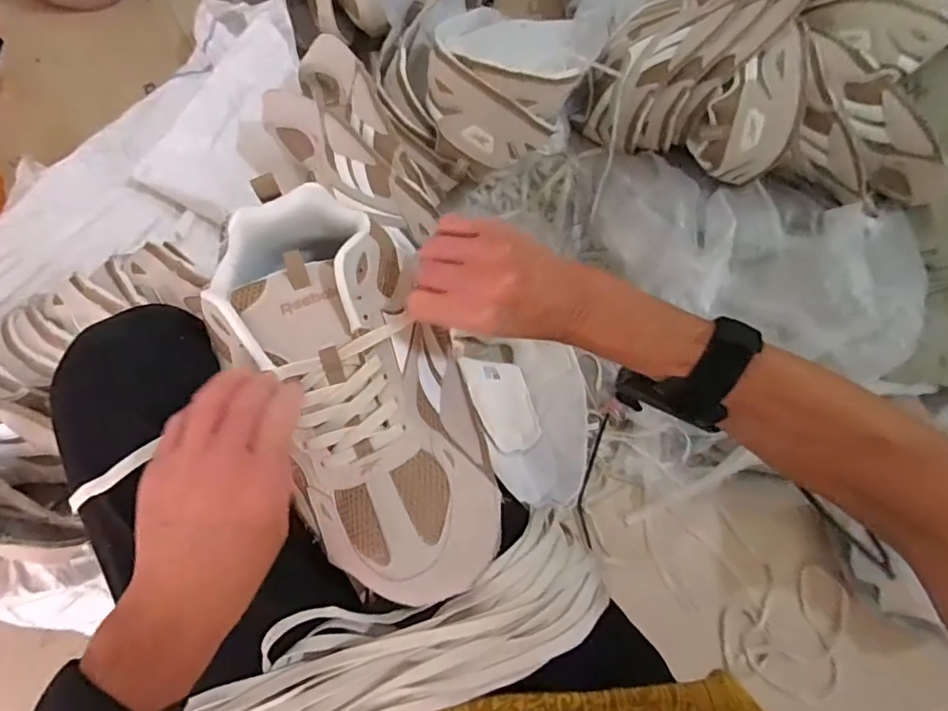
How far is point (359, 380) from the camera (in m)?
0.309
